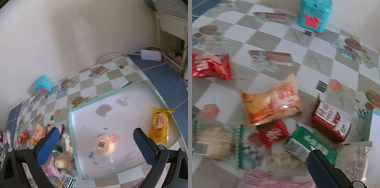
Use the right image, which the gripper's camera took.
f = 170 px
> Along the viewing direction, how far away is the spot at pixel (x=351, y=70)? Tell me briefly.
It's about 36.8 cm away.
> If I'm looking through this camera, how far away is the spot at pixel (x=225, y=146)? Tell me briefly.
Roughly 20.6 cm.
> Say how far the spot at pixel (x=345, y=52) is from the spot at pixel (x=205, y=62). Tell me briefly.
My estimate is 33.1 cm.
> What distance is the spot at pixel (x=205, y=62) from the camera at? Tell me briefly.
Approximately 24.9 cm.
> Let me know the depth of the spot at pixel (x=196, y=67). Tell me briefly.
The depth is 24.7 cm.
